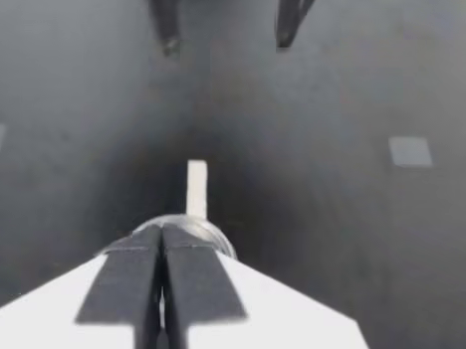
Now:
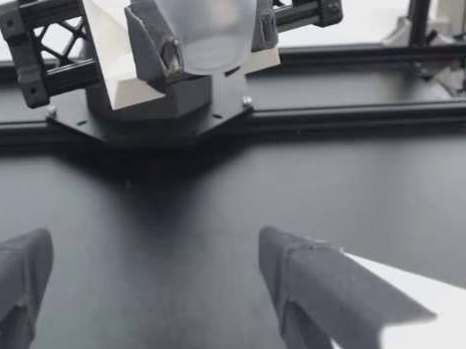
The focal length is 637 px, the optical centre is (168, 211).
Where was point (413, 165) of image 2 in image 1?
out of view
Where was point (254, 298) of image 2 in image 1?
[322, 31]
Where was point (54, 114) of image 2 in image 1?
out of view
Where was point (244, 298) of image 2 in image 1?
[311, 30]
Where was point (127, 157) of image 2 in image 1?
out of view
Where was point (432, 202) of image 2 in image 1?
out of view
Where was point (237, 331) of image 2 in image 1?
[301, 65]
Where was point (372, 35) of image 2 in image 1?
out of view
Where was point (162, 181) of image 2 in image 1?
out of view
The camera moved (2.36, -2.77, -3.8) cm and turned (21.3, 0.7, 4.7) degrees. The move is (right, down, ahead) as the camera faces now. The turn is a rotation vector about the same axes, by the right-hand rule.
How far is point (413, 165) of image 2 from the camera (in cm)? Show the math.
In image 1: out of view, so can't triangulate
Estimated depth ≈ 53.6 cm
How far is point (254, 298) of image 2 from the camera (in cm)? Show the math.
In image 1: (322, 31)
Lens distortion: small
With the camera's turn undone = (322, 31) rotated by (-21.3, -0.7, -4.7) degrees = (303, 261)
Shift in x = 303 - 254 = 49 px
Pixels from centre = 303 - 168 = 135 px
Depth = (focal length · move right - pixels from centre · move ahead) / shift = (637 · 2.36 - 135 · (-3.8)) / 49 = (1503.32 - (-513)) / 49 = 2016.32 / 49 = 41.1 cm
